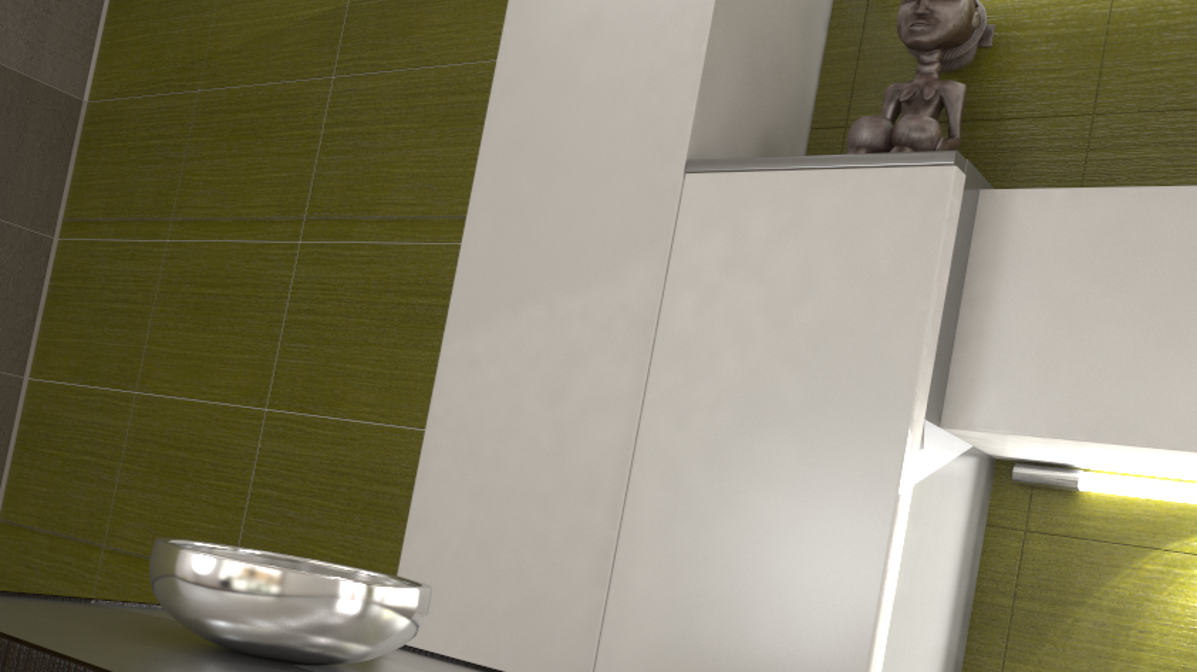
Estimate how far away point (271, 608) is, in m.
1.369
